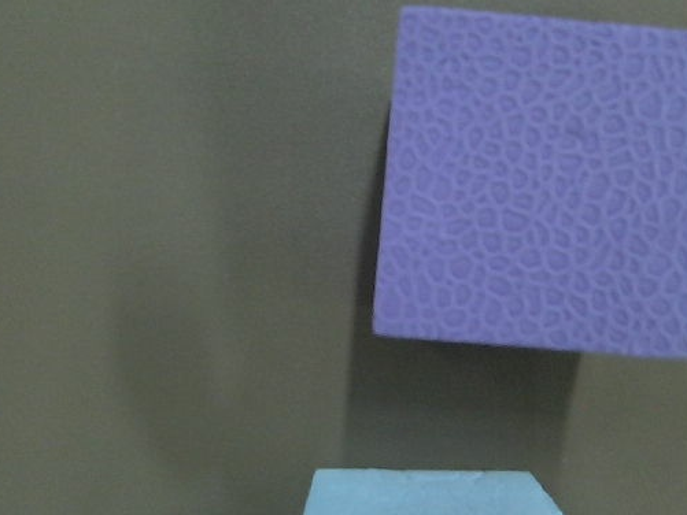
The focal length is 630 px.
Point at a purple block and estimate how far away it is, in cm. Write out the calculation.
Position in the image: (554, 141)
Opposite edges: (534, 347), (564, 20)
Apparent size = √((564 - 534)² + (347 - 20)²) = 328 px
True size ≈ 6.0 cm
Distance = focal length × true size / apparent size = 630 × 6.0 / 328 = 11.5 cm
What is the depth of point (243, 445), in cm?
18.1
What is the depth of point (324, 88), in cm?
17.4
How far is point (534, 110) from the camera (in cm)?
11.5
